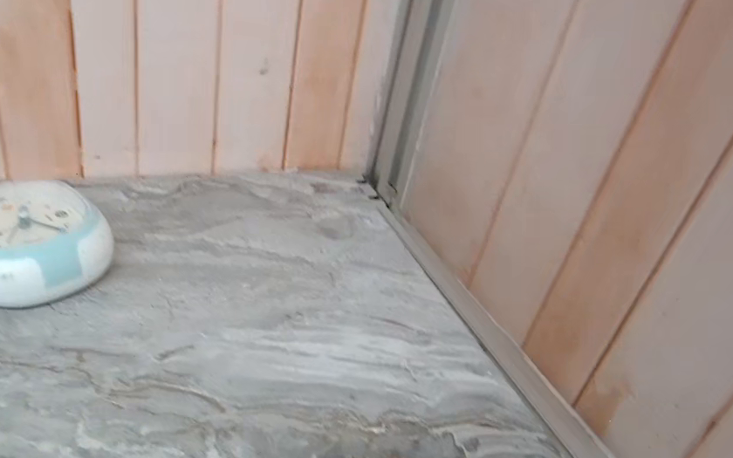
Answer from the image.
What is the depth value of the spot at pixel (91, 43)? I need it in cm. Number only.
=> 45.3
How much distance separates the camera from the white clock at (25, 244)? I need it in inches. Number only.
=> 11.8
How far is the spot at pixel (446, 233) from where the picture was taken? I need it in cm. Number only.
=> 54.7
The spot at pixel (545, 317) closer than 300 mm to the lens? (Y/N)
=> N
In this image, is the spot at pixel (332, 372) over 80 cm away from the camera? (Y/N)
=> N
